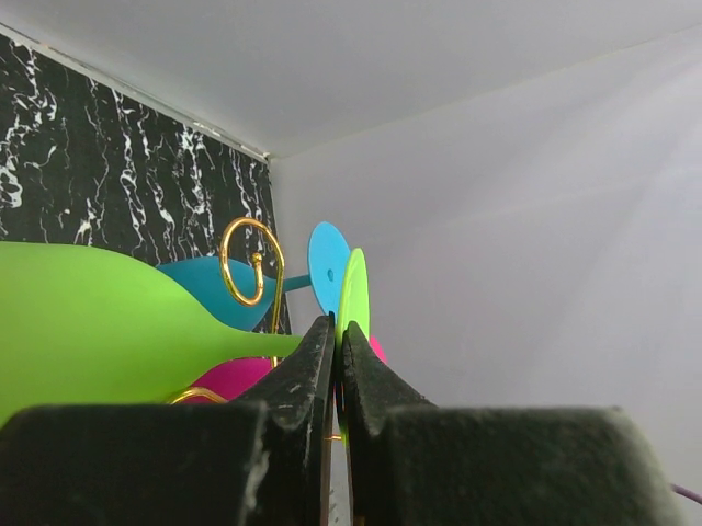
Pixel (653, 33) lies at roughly 71.7 centimeters from the camera.
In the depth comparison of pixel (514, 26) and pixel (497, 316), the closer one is pixel (514, 26).
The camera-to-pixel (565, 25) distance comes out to 67.4 centimeters.
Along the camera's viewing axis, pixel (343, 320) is 13.1 centimeters out.
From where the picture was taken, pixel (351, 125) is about 90.9 centimeters away.
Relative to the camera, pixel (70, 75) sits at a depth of 54.1 centimeters.
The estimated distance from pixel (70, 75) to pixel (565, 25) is 72.6 centimeters.
